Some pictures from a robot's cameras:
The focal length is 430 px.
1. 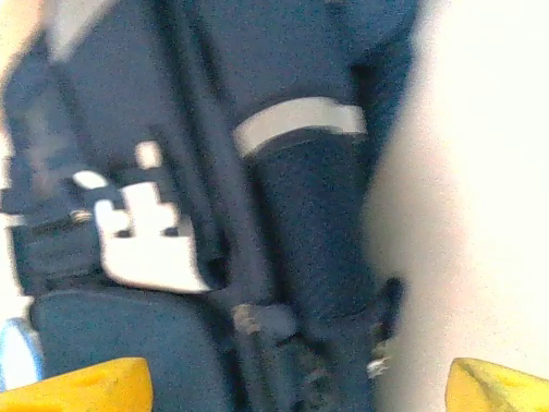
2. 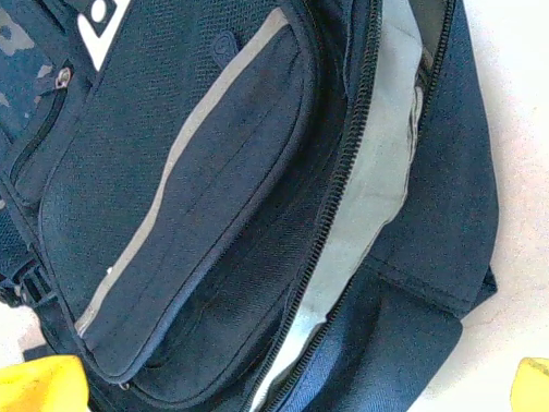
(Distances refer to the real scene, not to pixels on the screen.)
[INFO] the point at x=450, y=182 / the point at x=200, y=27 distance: 14 cm.
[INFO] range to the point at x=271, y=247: 19 cm.
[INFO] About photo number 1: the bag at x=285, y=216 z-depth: 16 cm.
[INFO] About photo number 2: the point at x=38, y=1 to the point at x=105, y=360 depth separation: 8 cm.
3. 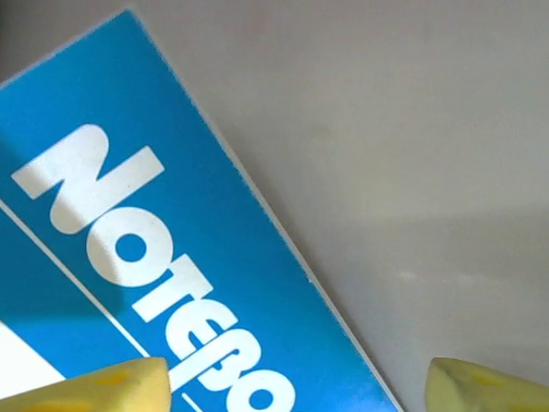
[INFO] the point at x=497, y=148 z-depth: 10 cm.
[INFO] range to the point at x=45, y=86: 8 cm.
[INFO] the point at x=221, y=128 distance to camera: 13 cm.
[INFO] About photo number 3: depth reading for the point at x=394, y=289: 12 cm.
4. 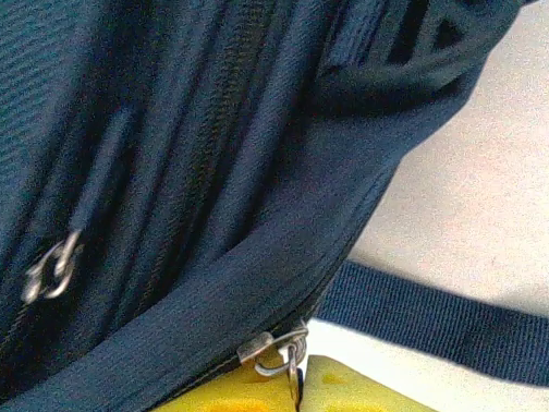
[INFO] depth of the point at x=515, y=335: 14 cm.
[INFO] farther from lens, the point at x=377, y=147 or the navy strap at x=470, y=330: The navy strap at x=470, y=330.
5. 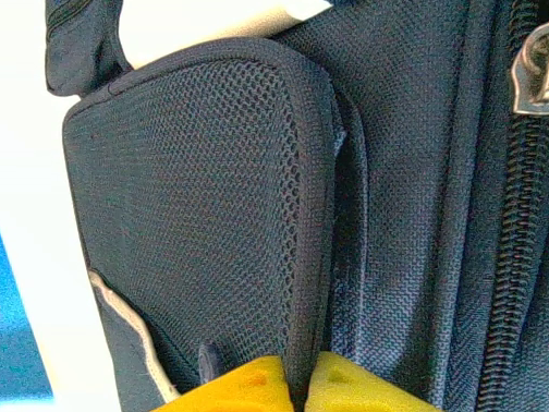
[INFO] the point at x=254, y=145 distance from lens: 11 cm.
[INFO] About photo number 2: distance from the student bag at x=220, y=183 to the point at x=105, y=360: 14 cm.
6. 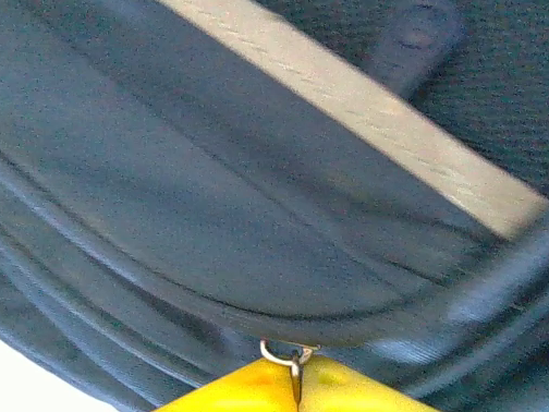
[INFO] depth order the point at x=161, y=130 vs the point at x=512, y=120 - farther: The point at x=161, y=130.
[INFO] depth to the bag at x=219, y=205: 10 cm.
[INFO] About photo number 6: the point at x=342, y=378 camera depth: 8 cm.
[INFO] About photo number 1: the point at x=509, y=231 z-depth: 16 cm.
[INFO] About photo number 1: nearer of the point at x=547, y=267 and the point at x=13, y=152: The point at x=547, y=267.
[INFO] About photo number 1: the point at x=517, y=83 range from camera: 16 cm.
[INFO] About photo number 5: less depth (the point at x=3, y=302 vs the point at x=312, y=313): The point at x=312, y=313.
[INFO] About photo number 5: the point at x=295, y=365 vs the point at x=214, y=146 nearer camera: The point at x=295, y=365.
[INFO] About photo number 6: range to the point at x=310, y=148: 9 cm.
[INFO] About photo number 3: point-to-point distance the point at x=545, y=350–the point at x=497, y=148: 6 cm.
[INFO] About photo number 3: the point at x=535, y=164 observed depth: 10 cm.
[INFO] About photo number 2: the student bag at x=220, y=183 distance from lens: 20 cm.
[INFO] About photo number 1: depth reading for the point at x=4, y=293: 63 cm.
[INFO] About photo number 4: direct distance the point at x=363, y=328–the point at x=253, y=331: 8 cm.
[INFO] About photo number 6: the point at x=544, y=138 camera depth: 8 cm.
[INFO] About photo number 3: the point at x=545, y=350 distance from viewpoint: 11 cm.
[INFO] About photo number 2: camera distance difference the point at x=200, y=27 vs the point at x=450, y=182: 4 cm.
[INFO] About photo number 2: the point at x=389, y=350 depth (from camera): 17 cm.
